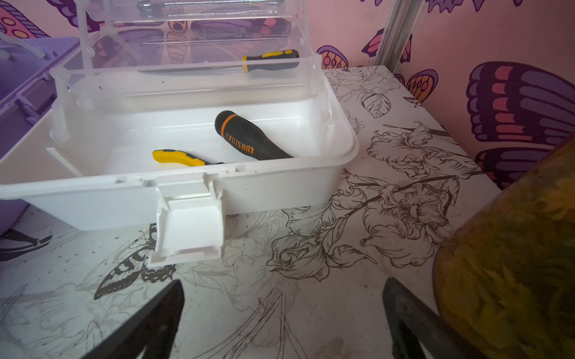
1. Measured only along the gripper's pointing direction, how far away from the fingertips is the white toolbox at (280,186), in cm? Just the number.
8.1
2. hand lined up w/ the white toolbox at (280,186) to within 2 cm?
Yes.
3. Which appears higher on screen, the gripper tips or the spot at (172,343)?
The gripper tips.
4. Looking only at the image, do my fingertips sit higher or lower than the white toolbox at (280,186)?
Lower.
